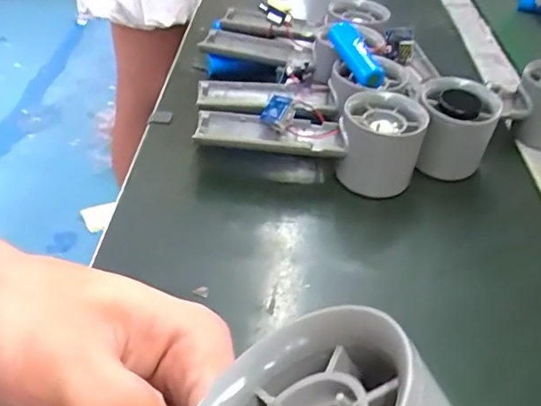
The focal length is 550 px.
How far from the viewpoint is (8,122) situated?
5.923 ft

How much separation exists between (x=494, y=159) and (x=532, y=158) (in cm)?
3.0

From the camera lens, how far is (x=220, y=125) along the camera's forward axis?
0.402 metres

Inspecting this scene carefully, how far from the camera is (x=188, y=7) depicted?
0.815 meters

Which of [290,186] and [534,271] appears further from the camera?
[290,186]

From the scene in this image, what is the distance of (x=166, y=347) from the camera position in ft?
0.543

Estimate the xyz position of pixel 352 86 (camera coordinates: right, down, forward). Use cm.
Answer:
(6.0, -8.5, 39.8)

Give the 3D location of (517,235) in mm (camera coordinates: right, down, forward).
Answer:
(166, 22, 363)

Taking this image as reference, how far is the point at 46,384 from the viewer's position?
14.2 centimetres

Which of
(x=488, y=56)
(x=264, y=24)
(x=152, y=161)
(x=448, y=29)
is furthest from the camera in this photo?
(x=448, y=29)

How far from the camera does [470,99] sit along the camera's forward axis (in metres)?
0.389

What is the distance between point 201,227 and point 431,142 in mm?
170

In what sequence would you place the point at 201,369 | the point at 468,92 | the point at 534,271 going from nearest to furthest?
the point at 201,369 → the point at 534,271 → the point at 468,92

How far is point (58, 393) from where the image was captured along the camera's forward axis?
0.138 m

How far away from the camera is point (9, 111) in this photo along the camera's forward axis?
1822 millimetres

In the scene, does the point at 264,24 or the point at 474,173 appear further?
the point at 264,24

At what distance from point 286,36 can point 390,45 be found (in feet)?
0.337

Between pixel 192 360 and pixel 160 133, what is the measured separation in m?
0.308

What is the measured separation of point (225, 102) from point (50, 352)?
30.3 cm

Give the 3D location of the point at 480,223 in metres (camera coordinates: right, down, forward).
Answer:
(0.144, 0.014, 0.373)

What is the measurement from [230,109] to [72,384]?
289 millimetres

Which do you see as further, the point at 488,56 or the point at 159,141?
the point at 488,56

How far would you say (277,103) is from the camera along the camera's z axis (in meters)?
0.390
